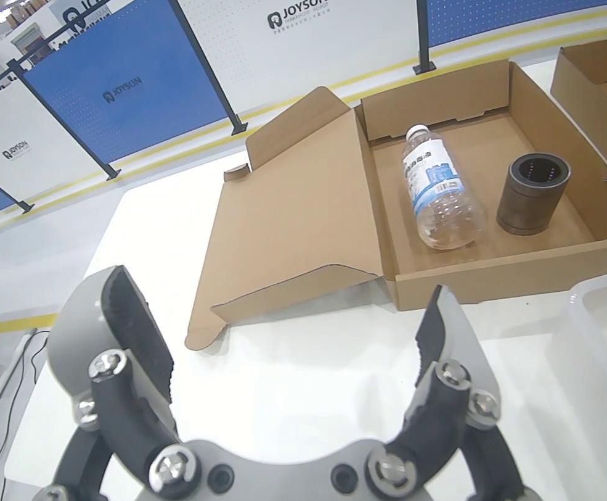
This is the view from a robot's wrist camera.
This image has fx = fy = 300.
The direct distance between the upright dark metal cylinder at (530, 194) and the spot at (282, 210) works out to 0.28 m.
distance from the spot at (347, 303) to the spot at (310, 31) is roughly 2.30 m
Checking the spot at (282, 210) against the spot at (347, 303), the one with less depth is the spot at (347, 303).
